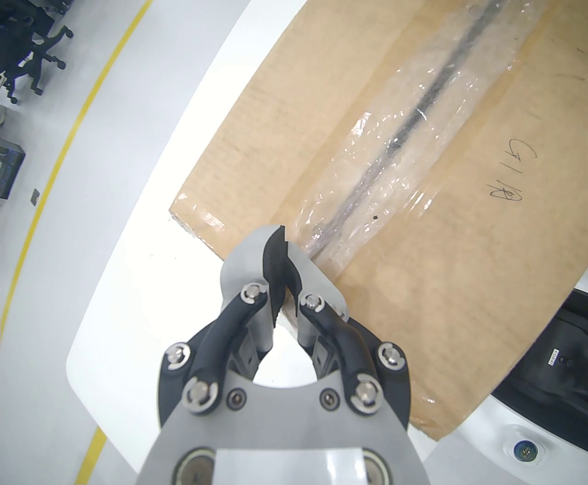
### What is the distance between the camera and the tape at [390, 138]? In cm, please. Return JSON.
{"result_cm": 13.9}

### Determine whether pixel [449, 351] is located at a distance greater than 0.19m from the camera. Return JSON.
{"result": false}

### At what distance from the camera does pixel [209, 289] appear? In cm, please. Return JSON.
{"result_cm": 35.0}

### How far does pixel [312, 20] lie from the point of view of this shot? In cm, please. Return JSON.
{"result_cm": 16.3}

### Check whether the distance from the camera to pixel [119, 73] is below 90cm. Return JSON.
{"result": false}

